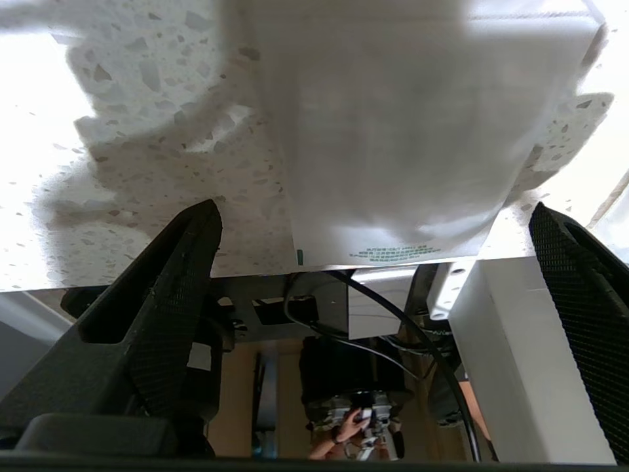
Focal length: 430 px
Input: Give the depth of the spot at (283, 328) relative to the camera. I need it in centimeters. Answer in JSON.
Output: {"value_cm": 42.0}
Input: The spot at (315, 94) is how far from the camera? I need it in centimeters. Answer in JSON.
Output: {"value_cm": 9.9}
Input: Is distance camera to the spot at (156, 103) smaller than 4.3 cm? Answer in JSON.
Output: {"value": false}
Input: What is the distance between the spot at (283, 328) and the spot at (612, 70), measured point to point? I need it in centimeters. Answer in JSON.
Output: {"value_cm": 36.4}
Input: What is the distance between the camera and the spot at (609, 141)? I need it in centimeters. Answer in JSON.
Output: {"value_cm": 11.6}
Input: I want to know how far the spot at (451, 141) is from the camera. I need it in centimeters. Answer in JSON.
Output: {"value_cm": 11.2}
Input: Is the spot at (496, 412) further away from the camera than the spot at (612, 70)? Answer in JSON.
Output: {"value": true}
